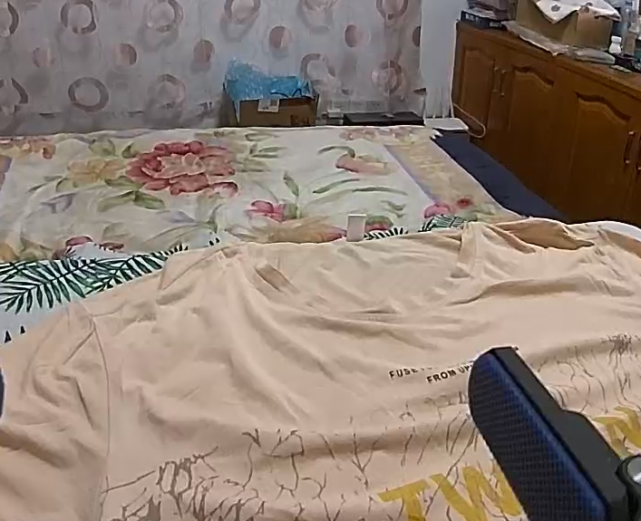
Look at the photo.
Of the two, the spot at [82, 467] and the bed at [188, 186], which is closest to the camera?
the spot at [82, 467]
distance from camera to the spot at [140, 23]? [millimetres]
1860 millimetres
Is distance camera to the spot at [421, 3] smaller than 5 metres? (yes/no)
yes
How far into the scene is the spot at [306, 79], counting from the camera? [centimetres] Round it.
215 centimetres
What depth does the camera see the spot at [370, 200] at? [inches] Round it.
47 inches
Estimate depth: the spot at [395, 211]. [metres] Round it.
1.15 metres
